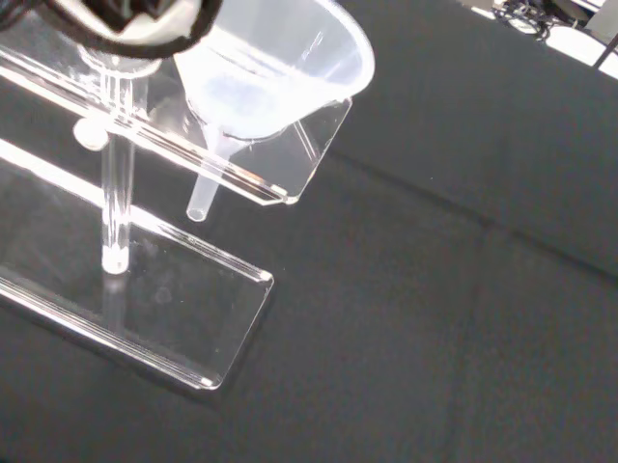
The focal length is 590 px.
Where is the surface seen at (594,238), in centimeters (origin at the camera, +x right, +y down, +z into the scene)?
(26.8, 0.6, 56.5)

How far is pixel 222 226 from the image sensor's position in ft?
1.468

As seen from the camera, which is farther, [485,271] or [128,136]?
[485,271]

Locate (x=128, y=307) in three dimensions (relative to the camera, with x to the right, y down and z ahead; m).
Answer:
(-0.120, 0.049, 0.390)

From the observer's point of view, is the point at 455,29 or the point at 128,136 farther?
the point at 455,29

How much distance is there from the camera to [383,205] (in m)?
0.509

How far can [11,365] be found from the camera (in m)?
0.349

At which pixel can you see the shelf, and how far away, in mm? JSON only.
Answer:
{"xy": [298, 163], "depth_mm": 245}

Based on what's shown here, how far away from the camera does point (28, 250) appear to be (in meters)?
0.392

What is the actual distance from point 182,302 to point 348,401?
130 mm

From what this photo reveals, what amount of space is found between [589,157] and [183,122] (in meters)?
0.529

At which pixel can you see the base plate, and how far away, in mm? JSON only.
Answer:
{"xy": [193, 318], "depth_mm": 398}

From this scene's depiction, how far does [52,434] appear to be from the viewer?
33.5 centimetres

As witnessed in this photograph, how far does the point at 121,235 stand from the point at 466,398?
0.866 ft

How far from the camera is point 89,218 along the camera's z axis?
1.372ft

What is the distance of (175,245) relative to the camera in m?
0.426

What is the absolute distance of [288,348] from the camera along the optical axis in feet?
1.332

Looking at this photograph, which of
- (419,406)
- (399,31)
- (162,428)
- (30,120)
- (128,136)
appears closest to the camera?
(128,136)

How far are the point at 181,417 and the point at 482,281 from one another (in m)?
0.268

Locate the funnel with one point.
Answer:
[281, 68]
